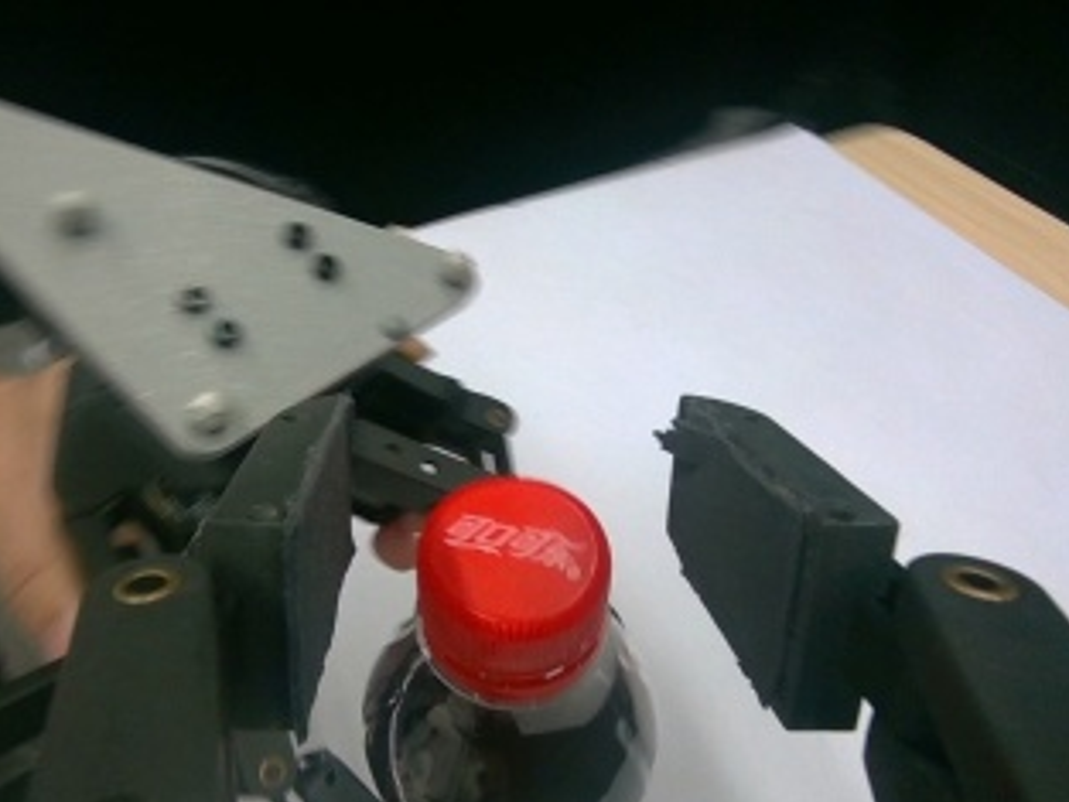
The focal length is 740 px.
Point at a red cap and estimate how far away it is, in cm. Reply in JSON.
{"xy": [514, 568], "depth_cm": 9.0}
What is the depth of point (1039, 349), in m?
0.394
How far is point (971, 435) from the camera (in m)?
0.361
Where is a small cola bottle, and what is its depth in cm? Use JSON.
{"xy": [503, 708], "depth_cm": 10.1}
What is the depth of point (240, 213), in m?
0.127
